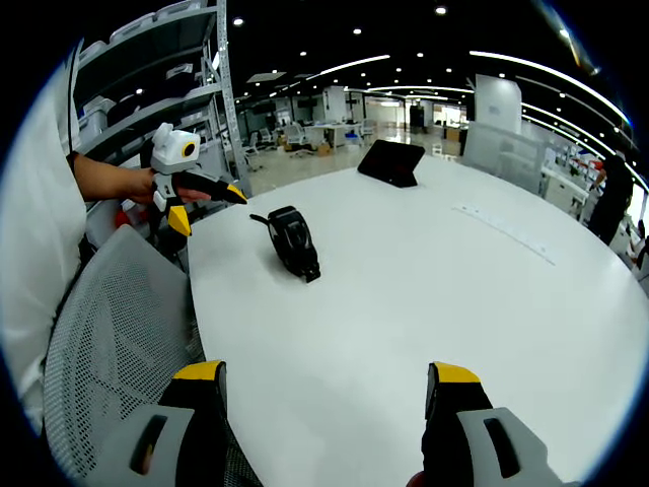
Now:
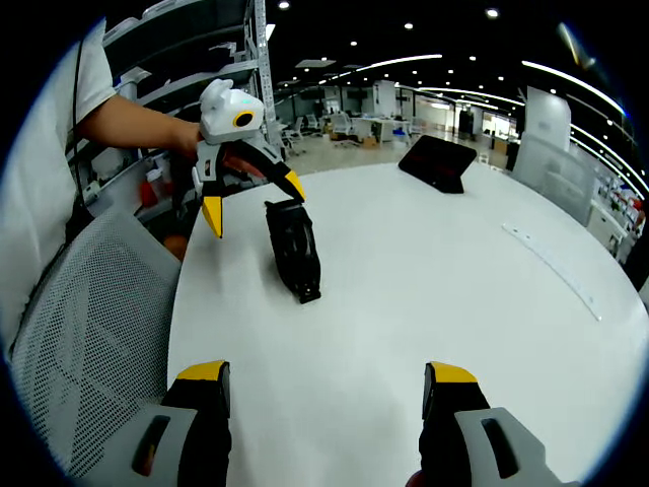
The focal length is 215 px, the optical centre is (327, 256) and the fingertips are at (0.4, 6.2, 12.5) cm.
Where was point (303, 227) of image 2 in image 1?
[302, 226]
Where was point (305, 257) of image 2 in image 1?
[305, 247]
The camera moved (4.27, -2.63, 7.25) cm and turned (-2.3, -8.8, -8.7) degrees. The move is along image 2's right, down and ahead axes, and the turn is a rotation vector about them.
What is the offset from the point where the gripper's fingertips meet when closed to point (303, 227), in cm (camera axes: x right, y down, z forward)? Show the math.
Match in image 1: (302, 226)
Lens distortion: small
Corrected for the turn = (302, 226) rotated by (2.3, 8.8, 8.7) degrees = (340, 216)
Shift in x = 340 - 303 = 37 px
Pixels from centre = 340 - 327 = 13 px
Depth = (focal length · move right - pixels from centre · move ahead) / shift = (215 · 4.27 - 13 · 7.25) / 37 = (918.05 - 94.25) / 37 = 823.8 / 37 = 22.3 cm
Right of the camera = (x - centre x) · depth / focal length = (303 - 327) · 22.3 / 215 = -2.5 cm
Down from the camera = (y - centre y) · depth / focal length = (227 - 256) · 22.3 / 215 = -3.0 cm
Offset = (right, down, depth) - fingertips = (-2.5, -3.0, 22.3) - (0.4, 6.2, 12.5) = (-2.9, -9.2, 9.8) cm
Between the fingers? no
